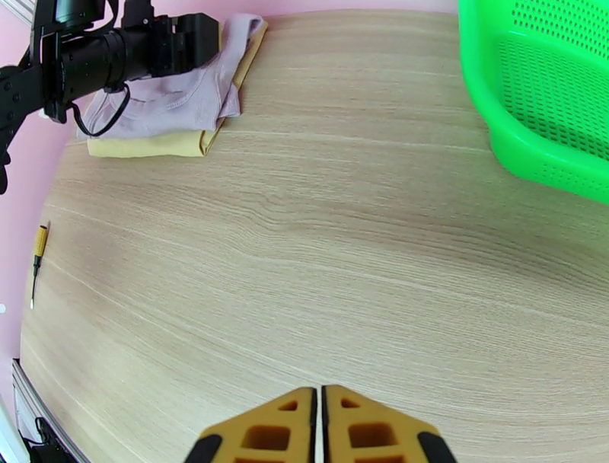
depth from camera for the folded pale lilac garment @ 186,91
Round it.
Depth: 30 cm.
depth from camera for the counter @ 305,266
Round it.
Depth: 26 cm.
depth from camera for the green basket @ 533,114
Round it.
Depth: 23 cm.
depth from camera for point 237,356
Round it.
Depth: 26 cm.
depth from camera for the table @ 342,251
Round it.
Depth: 25 cm.
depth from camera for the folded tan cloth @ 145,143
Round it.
Depth: 33 cm.
